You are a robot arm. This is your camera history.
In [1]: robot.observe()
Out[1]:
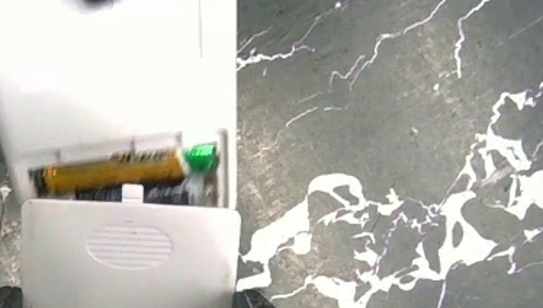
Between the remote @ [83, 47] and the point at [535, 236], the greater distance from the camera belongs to the point at [535, 236].
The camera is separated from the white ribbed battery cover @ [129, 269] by 13.5cm.
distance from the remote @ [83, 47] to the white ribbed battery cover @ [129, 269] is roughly 4.8cm
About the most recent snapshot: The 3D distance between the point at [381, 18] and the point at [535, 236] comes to 10.2cm.
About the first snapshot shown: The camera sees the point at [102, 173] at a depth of 13.7cm.
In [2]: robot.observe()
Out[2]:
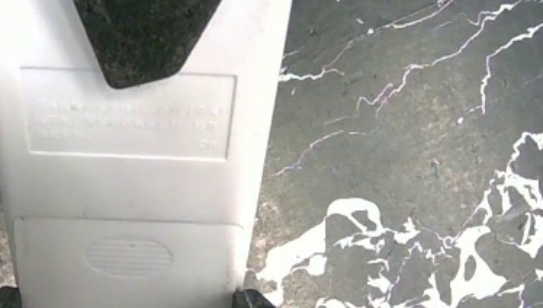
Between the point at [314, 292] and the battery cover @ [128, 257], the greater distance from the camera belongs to the point at [314, 292].
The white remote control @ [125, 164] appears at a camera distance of 11.9cm.
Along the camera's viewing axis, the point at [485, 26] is 25.9cm out.
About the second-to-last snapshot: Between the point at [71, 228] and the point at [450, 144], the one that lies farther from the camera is the point at [450, 144].
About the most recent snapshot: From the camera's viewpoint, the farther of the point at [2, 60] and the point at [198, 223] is the point at [198, 223].
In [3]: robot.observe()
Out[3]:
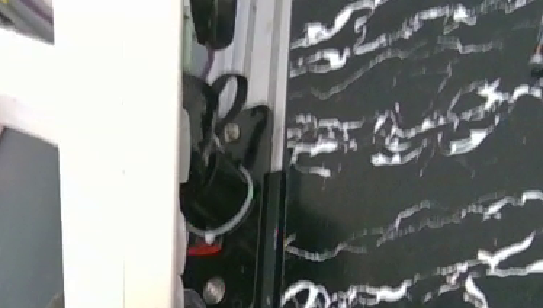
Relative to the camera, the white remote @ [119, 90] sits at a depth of 9.5cm.
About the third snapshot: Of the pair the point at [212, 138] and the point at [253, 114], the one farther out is the point at [253, 114].
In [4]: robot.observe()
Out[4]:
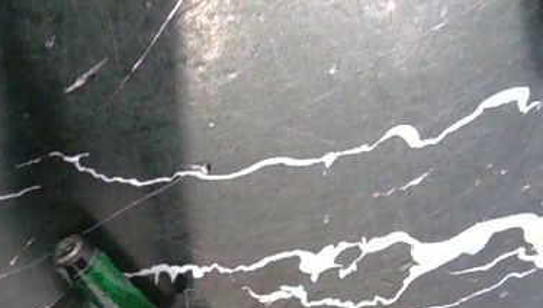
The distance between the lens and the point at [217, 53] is 12.0cm.
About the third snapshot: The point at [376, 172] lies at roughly 47.4cm from the camera.
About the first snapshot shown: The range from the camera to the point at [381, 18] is 25.0cm.
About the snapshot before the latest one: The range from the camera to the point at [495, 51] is 48.3cm.
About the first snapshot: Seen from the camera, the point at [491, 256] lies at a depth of 25.5cm.
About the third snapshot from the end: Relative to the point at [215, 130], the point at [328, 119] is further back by 12.7cm.
